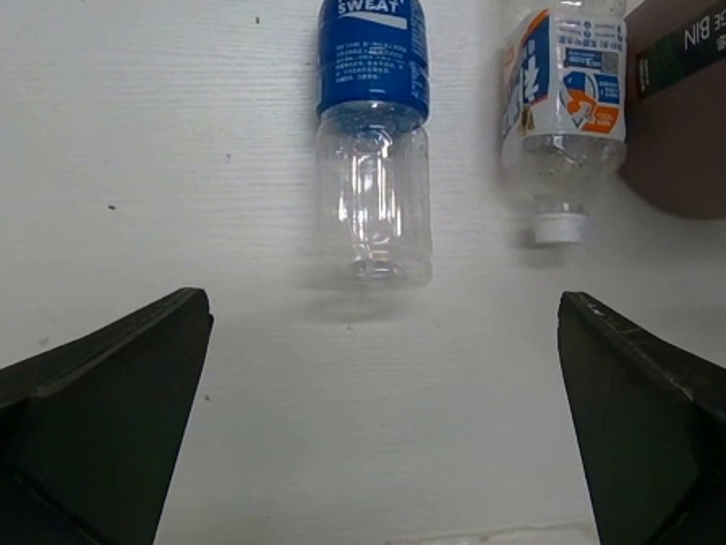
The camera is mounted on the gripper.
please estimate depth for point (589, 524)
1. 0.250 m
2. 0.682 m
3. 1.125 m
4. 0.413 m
4.
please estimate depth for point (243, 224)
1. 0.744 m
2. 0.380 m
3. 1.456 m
2.
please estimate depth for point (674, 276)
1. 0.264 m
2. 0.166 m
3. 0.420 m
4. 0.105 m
3.
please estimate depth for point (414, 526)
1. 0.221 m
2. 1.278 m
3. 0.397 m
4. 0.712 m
3.
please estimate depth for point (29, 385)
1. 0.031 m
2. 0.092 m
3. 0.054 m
2.
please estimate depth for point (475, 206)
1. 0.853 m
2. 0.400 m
2.
